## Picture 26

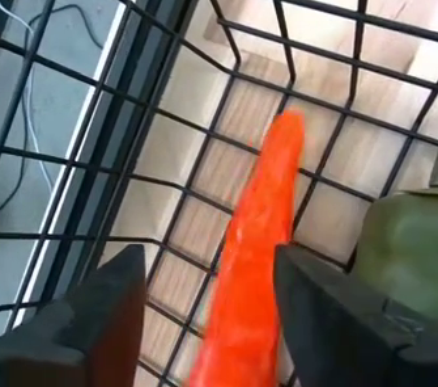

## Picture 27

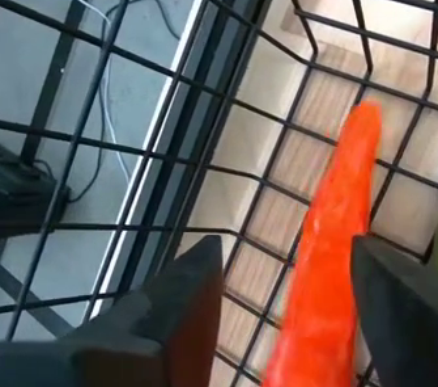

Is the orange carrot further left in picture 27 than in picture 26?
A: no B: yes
A
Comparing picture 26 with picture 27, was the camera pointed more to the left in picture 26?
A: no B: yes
A
